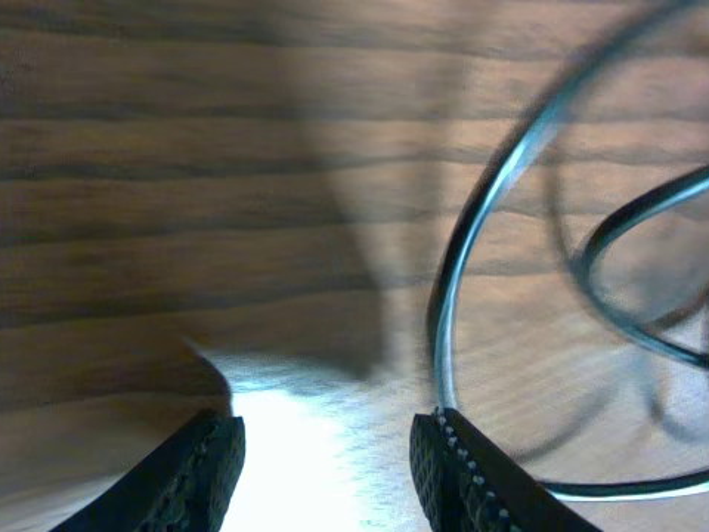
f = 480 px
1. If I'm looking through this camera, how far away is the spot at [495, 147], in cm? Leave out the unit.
11
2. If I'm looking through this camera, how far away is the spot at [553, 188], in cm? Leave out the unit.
12
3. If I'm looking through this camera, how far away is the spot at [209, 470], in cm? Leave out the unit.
8
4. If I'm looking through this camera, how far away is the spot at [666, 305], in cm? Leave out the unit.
15
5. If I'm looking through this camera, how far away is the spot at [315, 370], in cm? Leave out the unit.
10
